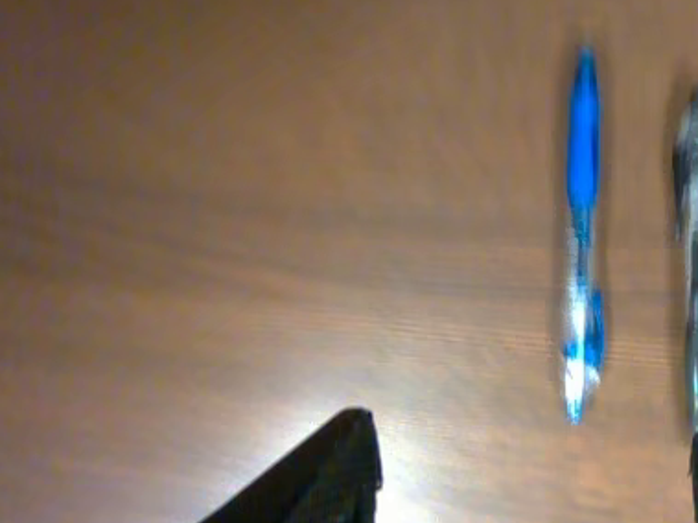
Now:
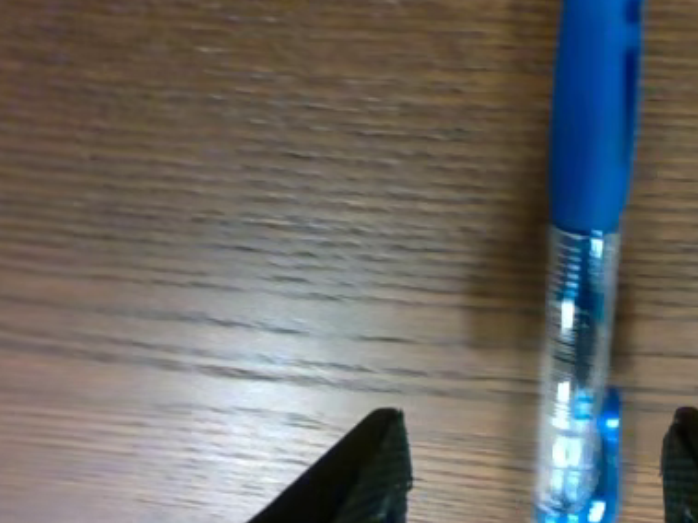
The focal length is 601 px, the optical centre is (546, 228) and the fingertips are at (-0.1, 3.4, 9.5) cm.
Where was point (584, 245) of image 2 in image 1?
[580, 211]
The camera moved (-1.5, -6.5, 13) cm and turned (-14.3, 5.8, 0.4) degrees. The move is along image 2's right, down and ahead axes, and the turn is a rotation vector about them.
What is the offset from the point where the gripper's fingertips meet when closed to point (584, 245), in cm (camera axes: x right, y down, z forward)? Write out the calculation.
Match in image 1: (580, 211)
Lens distortion: small
Corrected for the turn = (580, 211) rotated by (14.3, -5.8, -0.4) degrees = (518, 56)
Parallax in y = 56 - 245 = -189 px
Pixels from centre = 56 - 228 = -172 px
Depth = (focal length * move down - pixels from centre * move ahead) / parallax = (601 * (-6.5) - (-172) * 13) / (-189) = (-3906.5 - (-2236)) / (-189) = -1670.5 / (-189) = 8.8 cm
Right of the camera = (x - centre x) * depth / focal length = (584 - 546) * 8.8 / 601 = 0.6 cm
Down from the camera = (y - centre y) * depth / focal length = (245 - 228) * 8.8 / 601 = 0.2 cm
Offset = (right, down, depth) - fingertips = (0.6, 0.2, 8.8) - (-0.1, 3.4, 9.5) = (0.7, -3.2, -0.7) cm
Would closing now pinch that exact spot? no
